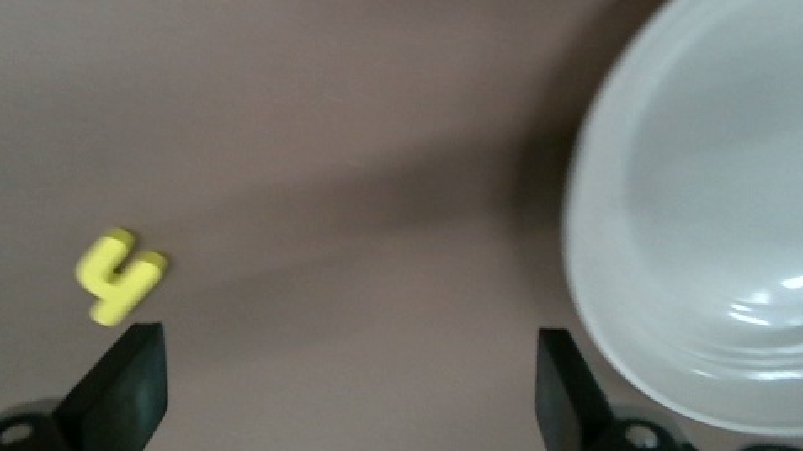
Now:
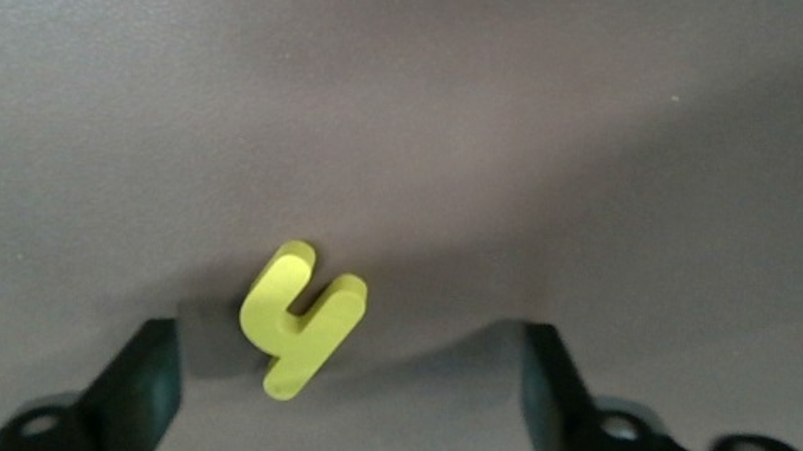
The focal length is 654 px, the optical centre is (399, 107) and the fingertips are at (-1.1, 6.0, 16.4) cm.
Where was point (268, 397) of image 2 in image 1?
[99, 324]
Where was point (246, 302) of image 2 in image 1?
[79, 264]
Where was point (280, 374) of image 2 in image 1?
[104, 309]
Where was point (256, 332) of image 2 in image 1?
[88, 283]
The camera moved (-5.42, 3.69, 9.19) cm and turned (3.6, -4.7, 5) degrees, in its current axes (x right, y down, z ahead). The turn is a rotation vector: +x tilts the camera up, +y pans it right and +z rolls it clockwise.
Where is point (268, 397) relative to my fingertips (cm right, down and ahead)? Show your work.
Match in image 1: (99, 324)
Lens distortion: small
With the camera's turn undone = (99, 324) rotated by (-3.6, 4.7, -5) degrees = (177, 386)
Disparity in x = 177 - 268 = -91 px
Pixels from centre = 177 - 399 = -222 px
Depth = (focal length × move right - pixels from centre × move ahead) / disparity = (654 × (-5.42) - (-222) × 9.19) / (-91) = (-3544.68 - (-2040.18)) / (-91) = -1504.5 / (-91) = 16.5 cm
Right of the camera = (x - centre x) × depth / focal length = (268 - 399) × 16.5 / 654 = -3.3 cm
Down from the camera = (y - centre y) × depth / focal length = (397 - 107) × 16.5 / 654 = 7.3 cm
From the fingertips = (right, down, depth) - fingertips = (-3.3, 7.3, 16.5) - (-1.1, 6.0, 16.4) = (-2.2, 1.3, 0.1) cm
Between the fingers? maybe
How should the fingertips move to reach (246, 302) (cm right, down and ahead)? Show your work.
Match in image 1: (79, 264)
Lens distortion: small
With the camera's turn undone = (79, 264) rotated by (-3.6, 4.7, -5) degrees = (154, 327)
Disparity in x = 154 - 246 = -92 px
Pixels from centre = 154 - 399 = -245 px
Depth = (focal length × move right - pixels from centre × move ahead) / disparity = (654 × (-5.42) - (-245) × 9.19) / (-92) = (-3544.68 - (-2251.55)) / (-92) = -1293.13 / (-92) = 14.1 cm
Right of the camera = (x - centre x) × depth / focal length = (246 - 399) × 14.1 / 654 = -3.3 cm
Down from the camera = (y - centre y) × depth / focal length = (302 - 107) × 14.1 / 654 = 4.2 cm
From the fingertips = (right, down, depth) - fingertips = (-3.3, 4.2, 14.1) - (-1.1, 6.0, 16.4) = (-2.2, -1.8, -2.3) cm
Between the fingers? no
